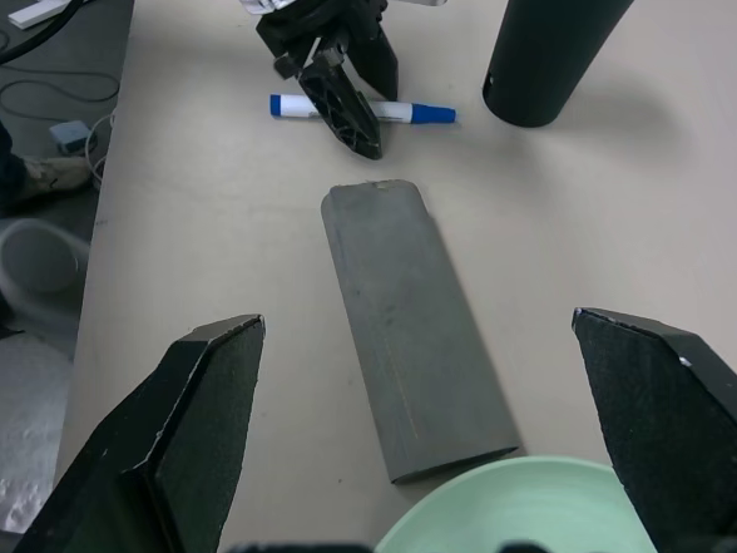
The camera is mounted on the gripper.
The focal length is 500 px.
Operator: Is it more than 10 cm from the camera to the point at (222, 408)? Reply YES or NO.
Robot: NO.
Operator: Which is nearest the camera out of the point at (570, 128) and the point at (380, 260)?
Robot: The point at (380, 260).
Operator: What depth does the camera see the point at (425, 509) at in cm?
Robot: 19.3 cm.
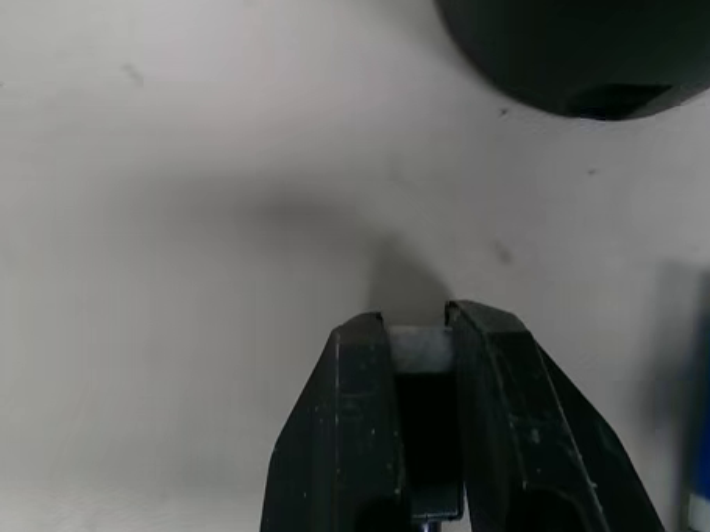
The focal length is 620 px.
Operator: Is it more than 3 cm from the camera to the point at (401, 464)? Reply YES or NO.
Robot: YES.
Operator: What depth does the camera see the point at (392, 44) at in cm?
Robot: 11.7 cm.
